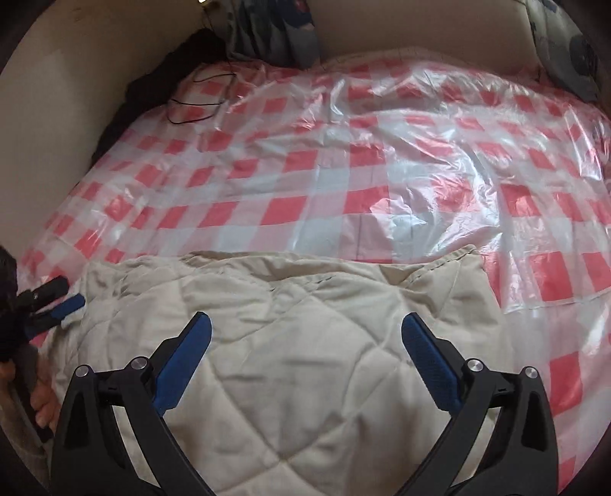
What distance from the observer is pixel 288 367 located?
139mm

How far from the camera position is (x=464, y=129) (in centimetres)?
29.7

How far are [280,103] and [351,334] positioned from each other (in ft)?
1.75

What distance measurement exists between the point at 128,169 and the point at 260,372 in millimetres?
588

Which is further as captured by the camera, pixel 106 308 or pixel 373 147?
pixel 373 147

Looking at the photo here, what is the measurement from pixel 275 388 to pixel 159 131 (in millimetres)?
706

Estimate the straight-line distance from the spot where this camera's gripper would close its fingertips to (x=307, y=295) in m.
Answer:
0.04

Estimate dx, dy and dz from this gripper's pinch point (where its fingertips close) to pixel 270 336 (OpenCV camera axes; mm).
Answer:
(-23, 22, 22)

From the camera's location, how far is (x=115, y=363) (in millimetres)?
160

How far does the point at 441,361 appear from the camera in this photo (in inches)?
2.84

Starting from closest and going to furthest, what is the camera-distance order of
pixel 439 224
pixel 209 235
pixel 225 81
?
1. pixel 439 224
2. pixel 209 235
3. pixel 225 81

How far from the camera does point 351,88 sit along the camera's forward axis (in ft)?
1.41

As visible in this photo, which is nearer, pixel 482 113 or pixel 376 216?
pixel 376 216

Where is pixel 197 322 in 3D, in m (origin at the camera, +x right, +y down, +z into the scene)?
(-0.049, 0.034, 0.099)

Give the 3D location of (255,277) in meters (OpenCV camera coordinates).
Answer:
(-0.041, 0.024, 0.199)

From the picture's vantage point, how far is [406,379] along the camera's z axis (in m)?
0.12

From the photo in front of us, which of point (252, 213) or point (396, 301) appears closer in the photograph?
point (396, 301)

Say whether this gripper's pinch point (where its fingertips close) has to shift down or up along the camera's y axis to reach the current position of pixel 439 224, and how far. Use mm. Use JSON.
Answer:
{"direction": "up", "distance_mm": 61}

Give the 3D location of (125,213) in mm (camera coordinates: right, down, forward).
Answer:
(-356, -72, 373)

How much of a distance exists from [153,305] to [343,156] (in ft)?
0.97

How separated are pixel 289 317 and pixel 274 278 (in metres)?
0.05

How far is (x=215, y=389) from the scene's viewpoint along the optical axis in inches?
5.17

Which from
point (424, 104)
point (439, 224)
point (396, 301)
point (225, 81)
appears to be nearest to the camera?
point (396, 301)

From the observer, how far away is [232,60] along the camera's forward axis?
0.61 meters

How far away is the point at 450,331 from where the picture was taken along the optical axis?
0.13 meters

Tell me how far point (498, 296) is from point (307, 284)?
16.7cm

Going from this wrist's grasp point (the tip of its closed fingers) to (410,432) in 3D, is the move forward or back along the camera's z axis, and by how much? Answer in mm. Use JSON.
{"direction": "back", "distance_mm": 32}
